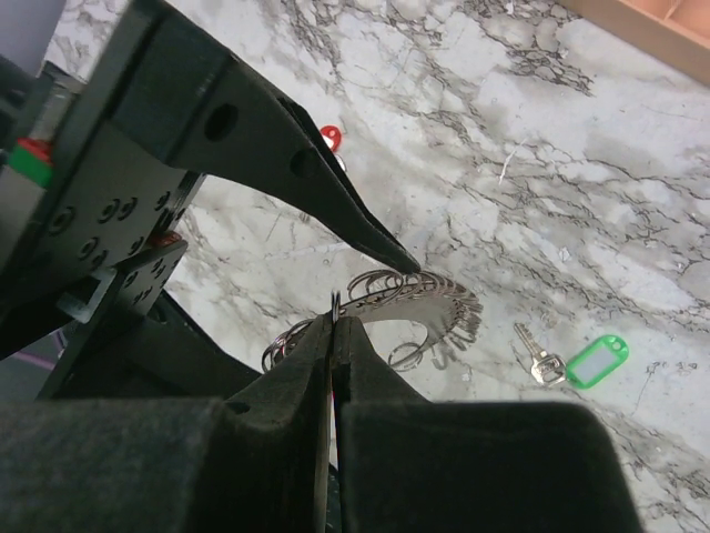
the green-tagged key near 607,352 grip opening: 24 mm.
length (the green-tagged key near 607,352): 47 mm.
